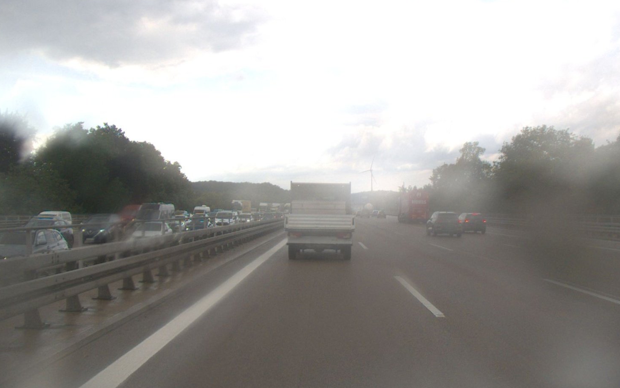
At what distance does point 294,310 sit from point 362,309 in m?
1.06

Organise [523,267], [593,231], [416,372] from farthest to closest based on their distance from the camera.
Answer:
[593,231], [523,267], [416,372]

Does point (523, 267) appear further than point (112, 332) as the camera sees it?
Yes

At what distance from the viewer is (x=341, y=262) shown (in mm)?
20495

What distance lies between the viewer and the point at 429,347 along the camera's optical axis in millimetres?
7688

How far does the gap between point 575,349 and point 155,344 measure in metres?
4.74

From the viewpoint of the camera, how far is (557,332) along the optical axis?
871cm

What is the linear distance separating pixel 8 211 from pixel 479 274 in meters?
74.8

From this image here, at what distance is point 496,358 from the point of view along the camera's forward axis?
23.3 feet

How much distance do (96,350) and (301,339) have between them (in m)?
2.28

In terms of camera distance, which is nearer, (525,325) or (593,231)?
(525,325)

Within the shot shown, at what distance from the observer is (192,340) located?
26.6ft

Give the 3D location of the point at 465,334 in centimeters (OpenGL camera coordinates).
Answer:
(195, -168, -853)

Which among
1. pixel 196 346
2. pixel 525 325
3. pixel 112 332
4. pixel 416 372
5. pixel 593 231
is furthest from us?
pixel 593 231

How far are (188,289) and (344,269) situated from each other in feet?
19.1

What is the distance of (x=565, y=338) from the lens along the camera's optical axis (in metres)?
8.25

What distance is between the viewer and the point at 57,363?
670cm

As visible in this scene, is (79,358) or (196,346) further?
(196,346)

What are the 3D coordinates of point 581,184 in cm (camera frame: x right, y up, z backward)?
(2743, 96, -6827)

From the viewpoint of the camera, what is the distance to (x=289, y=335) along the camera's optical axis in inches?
329

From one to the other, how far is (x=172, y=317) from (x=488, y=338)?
4.39 meters

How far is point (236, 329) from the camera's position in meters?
8.85

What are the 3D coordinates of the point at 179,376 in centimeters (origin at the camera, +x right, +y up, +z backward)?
(-121, -161, -640)
